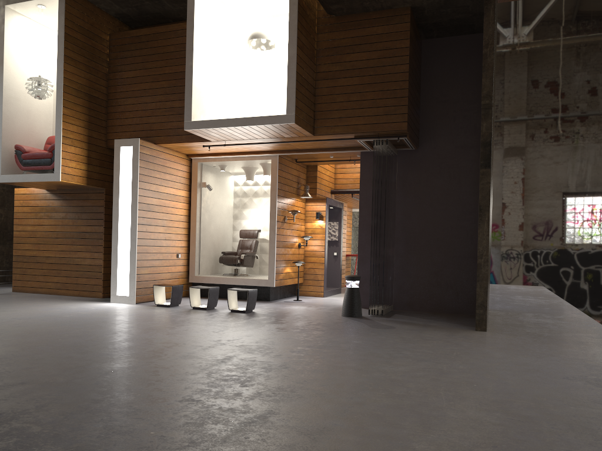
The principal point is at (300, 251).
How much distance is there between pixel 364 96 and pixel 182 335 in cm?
494

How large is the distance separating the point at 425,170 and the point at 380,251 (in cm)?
198

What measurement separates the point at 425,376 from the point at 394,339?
1.95 metres

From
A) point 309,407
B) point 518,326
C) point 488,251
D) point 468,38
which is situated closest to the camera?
point 309,407

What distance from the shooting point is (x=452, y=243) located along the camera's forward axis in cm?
950

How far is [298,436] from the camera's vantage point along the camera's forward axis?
10.1ft

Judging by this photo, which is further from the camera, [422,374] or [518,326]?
[518,326]

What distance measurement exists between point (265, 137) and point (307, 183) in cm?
314

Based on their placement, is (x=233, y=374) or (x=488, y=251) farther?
(x=488, y=251)

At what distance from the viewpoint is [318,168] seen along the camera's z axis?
12190 mm

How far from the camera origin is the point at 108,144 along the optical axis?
34.4ft

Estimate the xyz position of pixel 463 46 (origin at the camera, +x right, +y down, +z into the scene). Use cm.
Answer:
(295, -372, 946)

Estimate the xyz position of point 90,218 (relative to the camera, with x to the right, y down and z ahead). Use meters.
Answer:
(-4.29, -0.68, 10.63)

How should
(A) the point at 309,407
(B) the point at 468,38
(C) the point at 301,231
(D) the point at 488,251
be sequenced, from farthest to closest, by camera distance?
(C) the point at 301,231 > (B) the point at 468,38 > (D) the point at 488,251 > (A) the point at 309,407

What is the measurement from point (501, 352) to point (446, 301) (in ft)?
12.1

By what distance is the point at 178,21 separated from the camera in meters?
10.8

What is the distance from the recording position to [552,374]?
4835 millimetres

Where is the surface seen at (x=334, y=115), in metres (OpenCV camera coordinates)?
(0.56, -2.30, 8.84)

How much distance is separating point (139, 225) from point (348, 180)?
567 cm

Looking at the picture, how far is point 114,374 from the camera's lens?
4401 millimetres

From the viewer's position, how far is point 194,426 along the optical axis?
3.20 meters

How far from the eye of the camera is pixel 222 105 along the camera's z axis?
31.8ft

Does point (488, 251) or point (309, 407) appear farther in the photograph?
point (488, 251)
